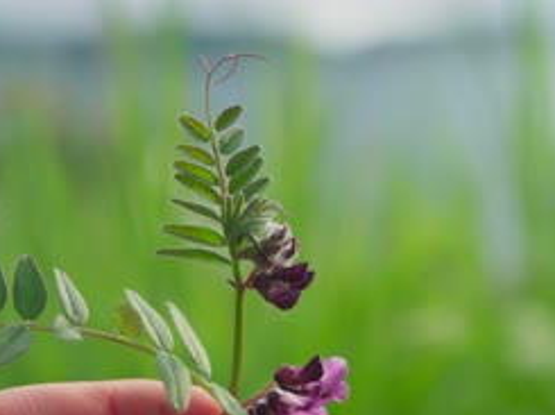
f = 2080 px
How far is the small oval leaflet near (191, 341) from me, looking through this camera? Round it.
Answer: Approximately 0.42 m
